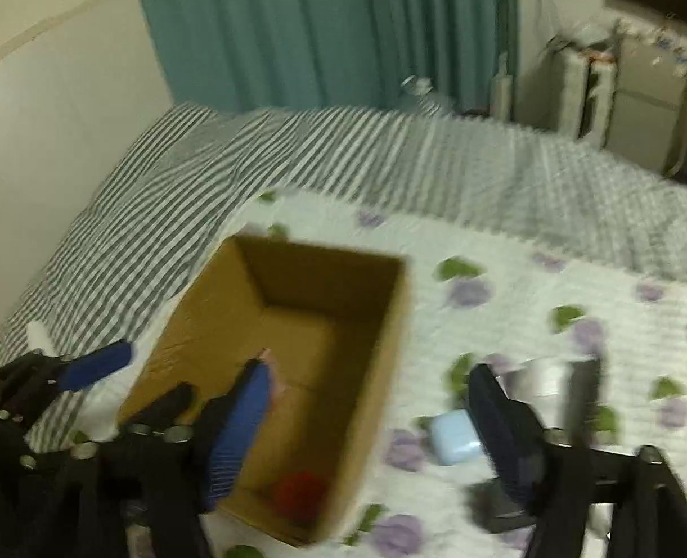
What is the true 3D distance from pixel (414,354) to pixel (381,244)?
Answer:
14.1 centimeters
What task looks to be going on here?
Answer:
It looks like grippers are sorting small items into or out of an open box.
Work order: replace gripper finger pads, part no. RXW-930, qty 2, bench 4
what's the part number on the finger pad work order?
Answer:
RXW-930
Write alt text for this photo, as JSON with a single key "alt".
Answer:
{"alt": "Robot grippers over a bed with a floral cloth, an open cardboard box and a few small items"}
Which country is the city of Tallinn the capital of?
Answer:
Tallinn is the capital of Estonia.
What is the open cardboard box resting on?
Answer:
a white floral cloth
